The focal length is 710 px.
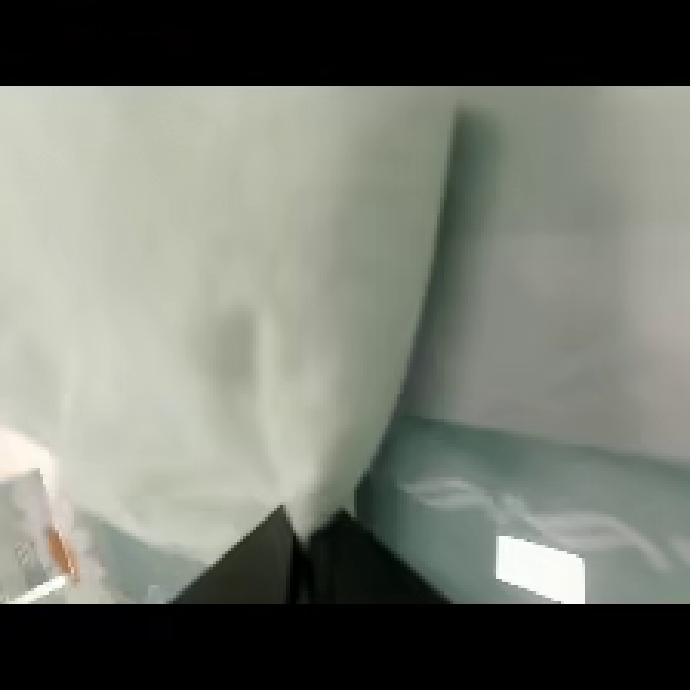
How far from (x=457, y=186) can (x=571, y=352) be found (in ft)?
0.14

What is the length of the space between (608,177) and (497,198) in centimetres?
2.3

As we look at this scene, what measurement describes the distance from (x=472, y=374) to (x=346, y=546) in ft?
0.16

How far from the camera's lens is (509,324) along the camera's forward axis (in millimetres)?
145

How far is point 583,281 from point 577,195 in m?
0.01

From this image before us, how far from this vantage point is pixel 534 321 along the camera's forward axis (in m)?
0.14

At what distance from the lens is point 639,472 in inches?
5.37

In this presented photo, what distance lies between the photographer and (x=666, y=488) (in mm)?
133

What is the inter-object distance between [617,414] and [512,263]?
0.04 meters

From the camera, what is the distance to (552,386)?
0.466 feet

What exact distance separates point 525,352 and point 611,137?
0.04m

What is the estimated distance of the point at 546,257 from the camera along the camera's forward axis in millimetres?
132

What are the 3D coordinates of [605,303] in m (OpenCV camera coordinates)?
(0.055, -0.014, 0.127)

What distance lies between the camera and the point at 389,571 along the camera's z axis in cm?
14.4

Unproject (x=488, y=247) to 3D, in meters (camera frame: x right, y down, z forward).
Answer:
(0.038, -0.027, 0.143)

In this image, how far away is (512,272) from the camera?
0.14 meters

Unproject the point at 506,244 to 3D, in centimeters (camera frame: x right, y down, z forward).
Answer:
(4.1, -2.7, 13.8)

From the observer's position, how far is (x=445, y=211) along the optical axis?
150mm
